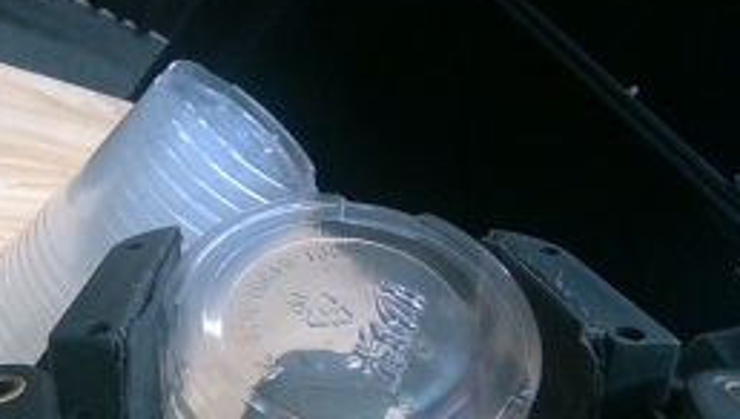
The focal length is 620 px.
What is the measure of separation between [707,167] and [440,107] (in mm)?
490

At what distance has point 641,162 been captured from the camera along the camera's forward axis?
3.954 ft

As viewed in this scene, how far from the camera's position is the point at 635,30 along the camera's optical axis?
124.2 cm

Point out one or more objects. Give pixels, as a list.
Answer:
- clear plastic cup (342, 331)

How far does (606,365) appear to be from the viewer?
0.08 meters

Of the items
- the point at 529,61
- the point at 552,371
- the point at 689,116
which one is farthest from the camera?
the point at 529,61

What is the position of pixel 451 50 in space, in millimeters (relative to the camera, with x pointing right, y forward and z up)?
(163, 1368, 328)

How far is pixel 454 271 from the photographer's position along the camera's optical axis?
0.10 m

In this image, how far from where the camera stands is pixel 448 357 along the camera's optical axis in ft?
0.28

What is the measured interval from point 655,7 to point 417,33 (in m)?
0.44

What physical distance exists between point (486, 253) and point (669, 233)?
3.895 feet

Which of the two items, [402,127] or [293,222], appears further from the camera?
[402,127]

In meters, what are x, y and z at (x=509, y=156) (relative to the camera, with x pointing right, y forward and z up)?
(0.266, 1.292, 0.101)

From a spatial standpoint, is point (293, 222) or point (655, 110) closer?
point (293, 222)

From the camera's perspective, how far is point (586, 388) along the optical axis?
79mm

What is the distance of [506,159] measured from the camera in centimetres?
129.5

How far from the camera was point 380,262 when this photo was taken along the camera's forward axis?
0.10 m

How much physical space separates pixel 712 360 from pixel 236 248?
5.13 inches
